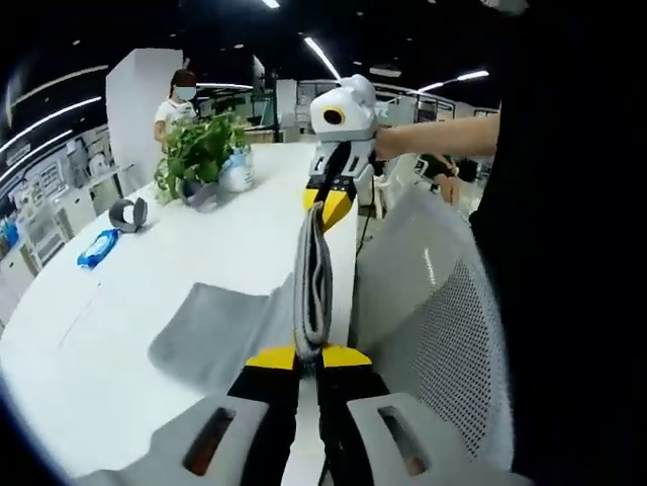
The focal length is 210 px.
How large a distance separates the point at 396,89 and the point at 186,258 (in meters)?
6.55

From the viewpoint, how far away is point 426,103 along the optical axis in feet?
14.29

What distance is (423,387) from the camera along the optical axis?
0.15 metres

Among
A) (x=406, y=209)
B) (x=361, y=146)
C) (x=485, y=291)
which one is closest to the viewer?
(x=485, y=291)

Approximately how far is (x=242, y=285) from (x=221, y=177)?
1.545ft

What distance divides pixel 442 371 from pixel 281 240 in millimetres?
418

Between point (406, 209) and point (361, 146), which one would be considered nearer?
point (361, 146)

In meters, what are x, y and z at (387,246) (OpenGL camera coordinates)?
(0.125, -0.001, -0.358)

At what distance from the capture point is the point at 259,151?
1.40 meters

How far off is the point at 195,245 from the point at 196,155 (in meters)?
0.34

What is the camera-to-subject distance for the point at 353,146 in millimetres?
247

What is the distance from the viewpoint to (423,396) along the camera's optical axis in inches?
5.41

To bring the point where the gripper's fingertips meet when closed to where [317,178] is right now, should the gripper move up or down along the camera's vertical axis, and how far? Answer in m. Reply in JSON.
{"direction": "up", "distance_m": 0.131}

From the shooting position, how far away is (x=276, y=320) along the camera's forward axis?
0.31 metres

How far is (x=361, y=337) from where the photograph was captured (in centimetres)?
30.3

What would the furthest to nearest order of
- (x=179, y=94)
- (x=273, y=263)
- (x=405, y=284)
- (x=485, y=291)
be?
1. (x=179, y=94)
2. (x=273, y=263)
3. (x=405, y=284)
4. (x=485, y=291)

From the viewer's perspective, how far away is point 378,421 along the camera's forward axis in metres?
0.04

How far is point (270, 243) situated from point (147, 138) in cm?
321.7

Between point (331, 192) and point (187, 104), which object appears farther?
point (187, 104)

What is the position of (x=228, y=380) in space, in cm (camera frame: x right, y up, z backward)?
(-11.4, -17.7, -22.5)

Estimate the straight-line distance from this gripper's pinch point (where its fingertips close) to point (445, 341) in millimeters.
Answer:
138

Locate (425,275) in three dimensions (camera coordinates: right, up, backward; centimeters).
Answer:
(13.7, -3.7, -24.1)

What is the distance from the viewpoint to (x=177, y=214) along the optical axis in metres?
0.61

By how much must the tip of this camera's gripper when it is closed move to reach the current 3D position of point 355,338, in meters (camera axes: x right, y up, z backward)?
(0.065, -0.094, -0.184)

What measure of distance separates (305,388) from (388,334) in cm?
12.7

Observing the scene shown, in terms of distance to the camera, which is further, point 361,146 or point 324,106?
point 361,146

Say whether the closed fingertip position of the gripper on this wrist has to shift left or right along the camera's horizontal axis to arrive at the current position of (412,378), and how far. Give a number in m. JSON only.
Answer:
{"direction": "right", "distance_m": 0.099}
